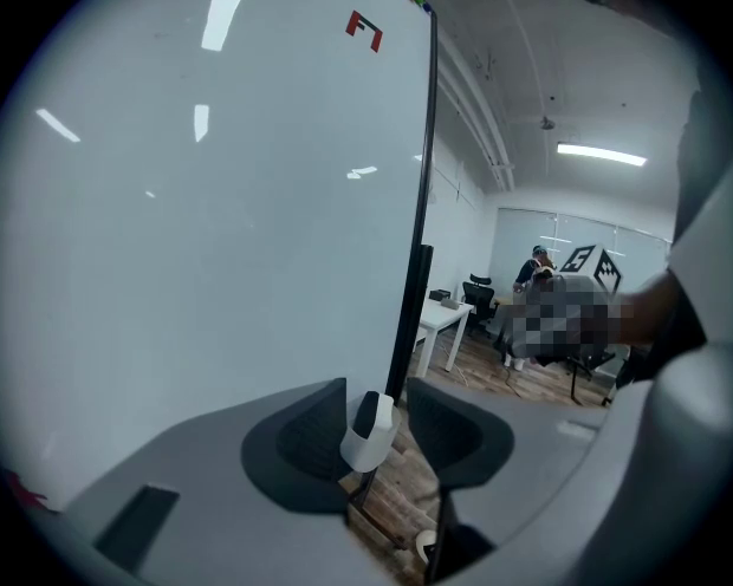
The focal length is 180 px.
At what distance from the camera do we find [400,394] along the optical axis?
0.998ft

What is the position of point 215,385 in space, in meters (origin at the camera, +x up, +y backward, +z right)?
(-0.072, -0.106, -0.117)

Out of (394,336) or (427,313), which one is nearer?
(394,336)

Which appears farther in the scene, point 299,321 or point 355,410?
point 355,410

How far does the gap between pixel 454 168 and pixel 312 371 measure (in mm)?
2742

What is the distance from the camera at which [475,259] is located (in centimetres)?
284.7

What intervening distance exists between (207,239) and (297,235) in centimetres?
6.2

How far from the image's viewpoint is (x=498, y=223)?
2733 millimetres

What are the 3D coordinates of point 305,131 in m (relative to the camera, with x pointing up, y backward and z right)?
(0.122, -0.104, -0.047)

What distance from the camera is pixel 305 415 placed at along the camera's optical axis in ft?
0.207

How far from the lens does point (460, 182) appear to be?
2078mm

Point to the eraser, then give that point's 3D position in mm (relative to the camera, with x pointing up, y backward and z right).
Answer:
[369,431], at (-162, -178, 3)

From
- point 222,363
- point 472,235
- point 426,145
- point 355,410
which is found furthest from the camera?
point 472,235

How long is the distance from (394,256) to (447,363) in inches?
76.26

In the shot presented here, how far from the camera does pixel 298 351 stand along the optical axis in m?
0.154

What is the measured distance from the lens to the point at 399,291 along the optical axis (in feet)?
0.776

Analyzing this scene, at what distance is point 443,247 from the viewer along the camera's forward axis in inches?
83.17

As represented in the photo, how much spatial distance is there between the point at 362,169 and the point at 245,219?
0.112 meters
